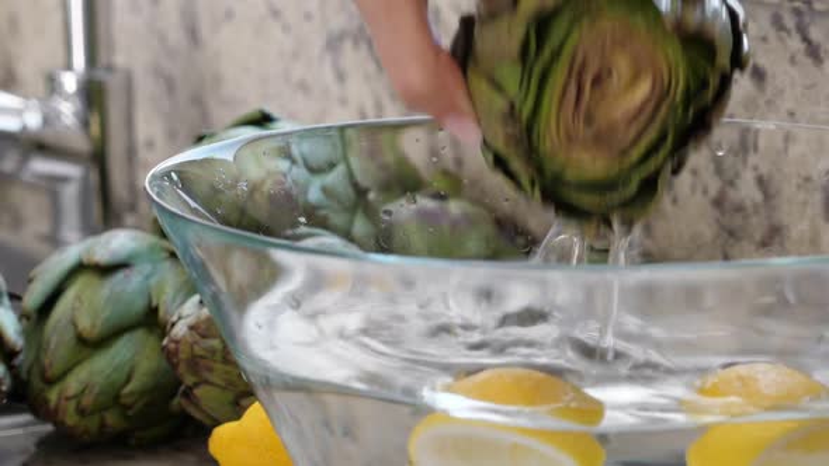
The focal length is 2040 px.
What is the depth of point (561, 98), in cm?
72.5
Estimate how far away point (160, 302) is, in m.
0.920
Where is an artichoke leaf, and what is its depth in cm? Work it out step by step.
Position in the image: (63, 331)
Endpoints: (48, 381), (87, 270)
Size in pixels = √((87 − 48)² + (381 − 270)²) = 118 px
Actual size ≈ 5.3 cm
Depth = focal length × actual size ÷ size in pixels = 2040 × 5.3 ÷ 118 = 91.6 cm
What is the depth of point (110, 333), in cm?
91.6
